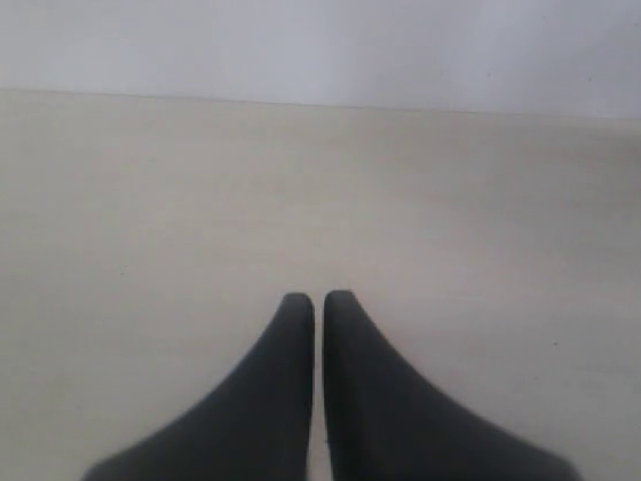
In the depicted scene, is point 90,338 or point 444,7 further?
point 444,7

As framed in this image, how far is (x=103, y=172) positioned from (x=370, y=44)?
0.895 ft

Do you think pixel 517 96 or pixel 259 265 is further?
pixel 517 96

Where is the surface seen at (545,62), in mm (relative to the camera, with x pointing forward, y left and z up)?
(539, -217, 172)

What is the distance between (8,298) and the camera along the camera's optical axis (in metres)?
0.329

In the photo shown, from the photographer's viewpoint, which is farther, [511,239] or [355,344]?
[511,239]

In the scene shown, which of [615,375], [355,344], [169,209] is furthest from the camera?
[169,209]

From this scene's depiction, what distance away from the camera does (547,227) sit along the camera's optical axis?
404 millimetres

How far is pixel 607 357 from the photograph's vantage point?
0.304 m

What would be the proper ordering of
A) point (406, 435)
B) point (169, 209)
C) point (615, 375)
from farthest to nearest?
point (169, 209), point (615, 375), point (406, 435)

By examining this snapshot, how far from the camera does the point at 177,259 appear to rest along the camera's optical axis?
0.361m

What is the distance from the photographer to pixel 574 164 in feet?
1.594

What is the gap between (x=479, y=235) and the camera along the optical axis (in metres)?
0.391

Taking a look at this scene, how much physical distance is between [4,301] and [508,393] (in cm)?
27.8

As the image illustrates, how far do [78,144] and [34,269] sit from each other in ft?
0.570

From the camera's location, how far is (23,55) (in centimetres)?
55.8

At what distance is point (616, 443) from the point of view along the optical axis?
0.263 metres

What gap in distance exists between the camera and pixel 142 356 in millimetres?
297

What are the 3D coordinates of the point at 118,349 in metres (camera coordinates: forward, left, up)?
(0.300, 0.105, -0.057)

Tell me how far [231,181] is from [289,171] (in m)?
0.048

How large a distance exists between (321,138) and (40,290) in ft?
0.888

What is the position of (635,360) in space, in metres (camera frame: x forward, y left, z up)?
(0.304, -0.165, -0.062)

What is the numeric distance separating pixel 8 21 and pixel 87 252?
0.319 m
